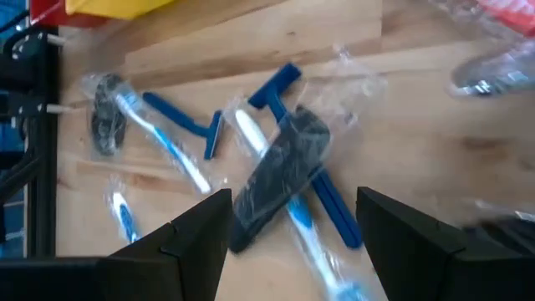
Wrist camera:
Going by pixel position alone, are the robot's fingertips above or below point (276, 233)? above
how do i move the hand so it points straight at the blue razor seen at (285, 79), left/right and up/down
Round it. left by 0 cm, up by 4 cm
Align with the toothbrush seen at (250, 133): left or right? left
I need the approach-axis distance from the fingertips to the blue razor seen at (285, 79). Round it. 8 cm
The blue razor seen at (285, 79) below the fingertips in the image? no
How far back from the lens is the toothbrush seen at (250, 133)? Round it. 20 cm
